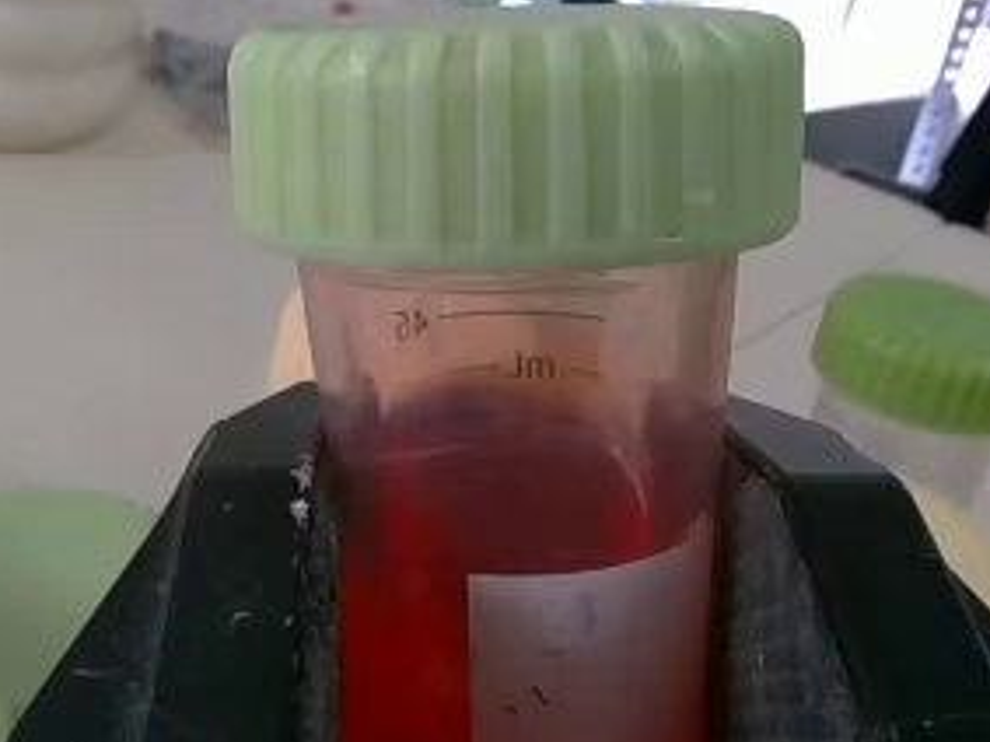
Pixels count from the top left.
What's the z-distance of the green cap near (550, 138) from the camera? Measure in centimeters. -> The z-distance from the camera to the green cap near (550, 138) is 6.9 centimeters.
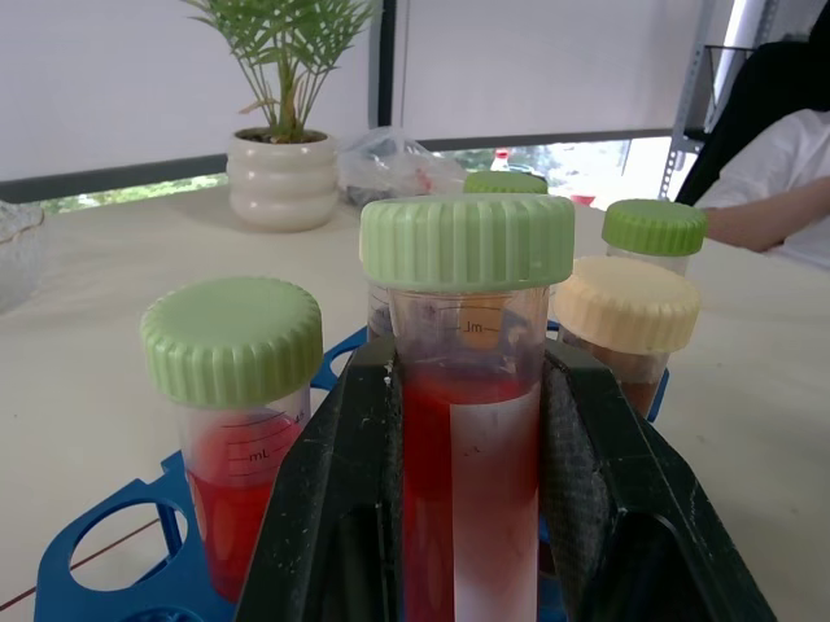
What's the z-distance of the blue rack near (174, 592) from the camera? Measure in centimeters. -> The z-distance from the camera to the blue rack near (174, 592) is 11.8 centimeters.
